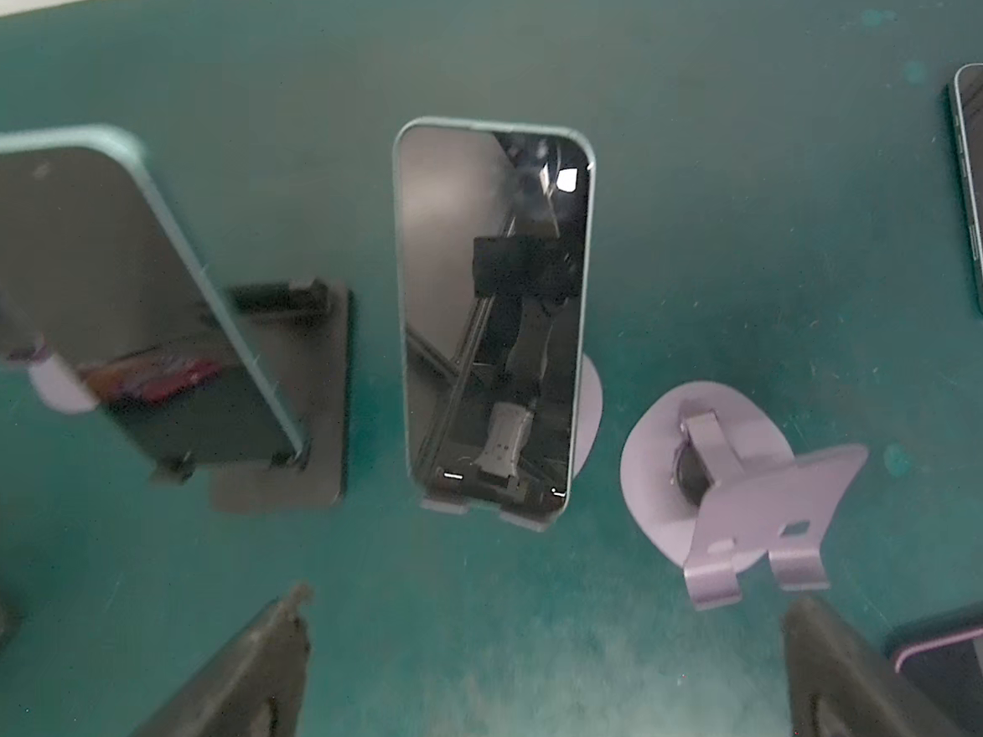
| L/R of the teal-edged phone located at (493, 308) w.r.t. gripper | left |
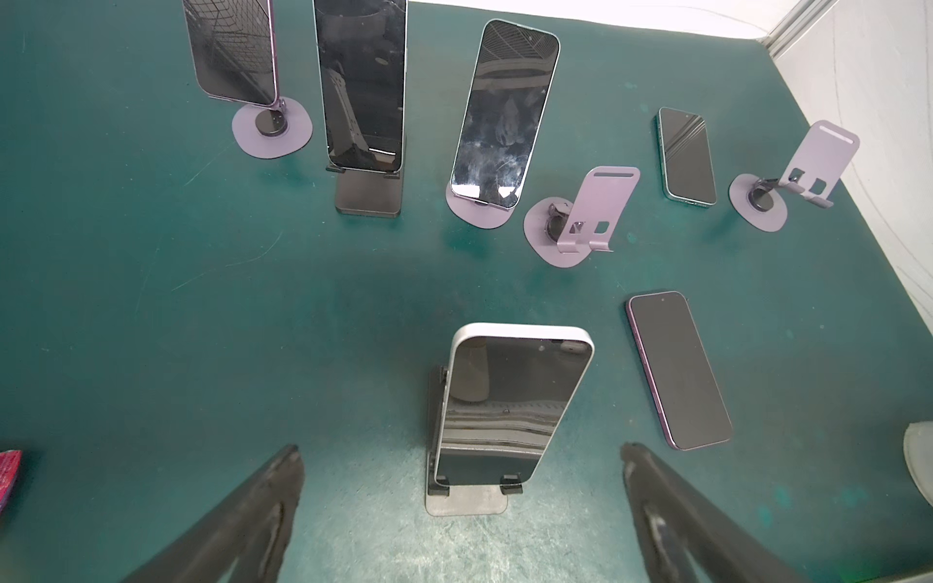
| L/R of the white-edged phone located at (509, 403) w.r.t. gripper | right |
